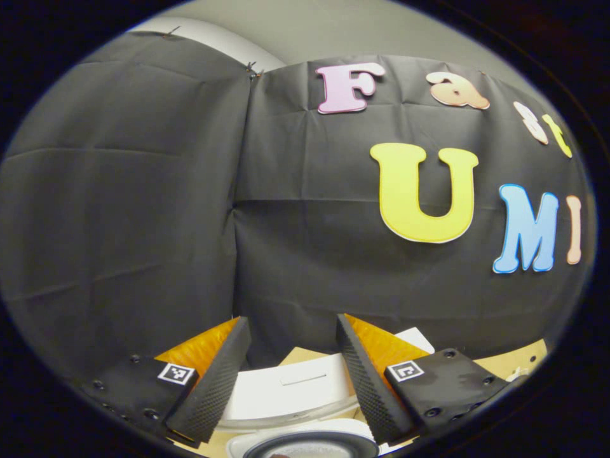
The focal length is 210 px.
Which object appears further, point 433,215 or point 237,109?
point 237,109

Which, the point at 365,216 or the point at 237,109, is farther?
the point at 237,109

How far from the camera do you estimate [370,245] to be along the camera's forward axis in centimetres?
58.5

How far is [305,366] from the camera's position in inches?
4.27

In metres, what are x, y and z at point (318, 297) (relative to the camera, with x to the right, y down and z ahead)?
(0.047, 0.262, 0.652)

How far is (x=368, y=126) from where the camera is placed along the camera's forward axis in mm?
587

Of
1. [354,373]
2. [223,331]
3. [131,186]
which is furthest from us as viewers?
[131,186]

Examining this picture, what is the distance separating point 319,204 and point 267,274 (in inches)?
13.81

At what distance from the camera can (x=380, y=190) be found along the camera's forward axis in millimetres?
570

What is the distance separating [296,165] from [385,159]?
1.028ft

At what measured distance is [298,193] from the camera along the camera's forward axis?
0.691 m

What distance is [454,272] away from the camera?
0.470m

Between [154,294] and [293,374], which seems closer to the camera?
[293,374]

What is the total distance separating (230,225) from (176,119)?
525 millimetres

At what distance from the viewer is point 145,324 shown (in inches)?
17.11

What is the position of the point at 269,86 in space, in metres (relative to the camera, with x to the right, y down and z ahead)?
(-0.164, -0.837, 0.789)

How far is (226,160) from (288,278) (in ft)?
1.896

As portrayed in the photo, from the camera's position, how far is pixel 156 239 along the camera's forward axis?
1.653 ft

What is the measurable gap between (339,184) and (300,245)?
0.868 feet

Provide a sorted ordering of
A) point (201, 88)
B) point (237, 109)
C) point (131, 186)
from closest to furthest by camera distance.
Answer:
1. point (131, 186)
2. point (201, 88)
3. point (237, 109)

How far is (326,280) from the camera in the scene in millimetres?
639

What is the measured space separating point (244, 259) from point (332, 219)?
40.4 cm

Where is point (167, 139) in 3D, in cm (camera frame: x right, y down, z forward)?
(-44.3, -33.9, 49.2)
